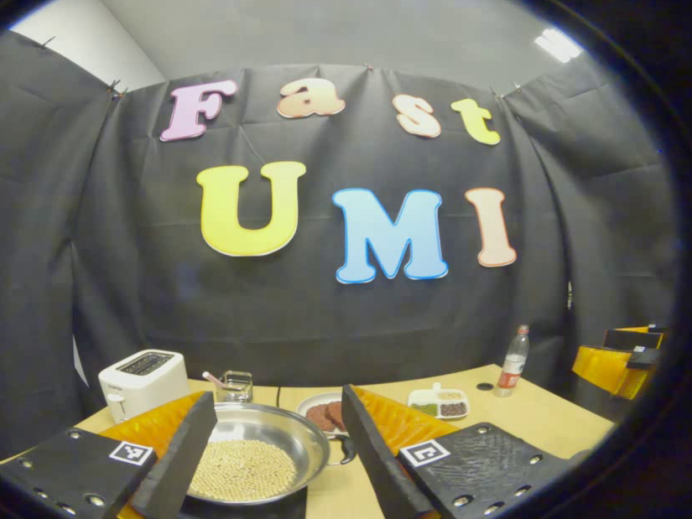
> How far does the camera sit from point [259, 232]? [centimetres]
approx. 75.4cm
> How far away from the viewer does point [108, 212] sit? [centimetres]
approx. 63.6cm
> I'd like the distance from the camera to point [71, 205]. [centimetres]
approx. 55.1cm
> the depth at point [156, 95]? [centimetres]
approx. 73.5cm
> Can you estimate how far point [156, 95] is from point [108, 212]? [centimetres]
approx. 65.6cm
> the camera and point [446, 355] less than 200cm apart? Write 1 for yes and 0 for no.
1
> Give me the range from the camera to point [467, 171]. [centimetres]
approx. 92.2cm
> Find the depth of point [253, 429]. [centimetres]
approx. 39.6cm
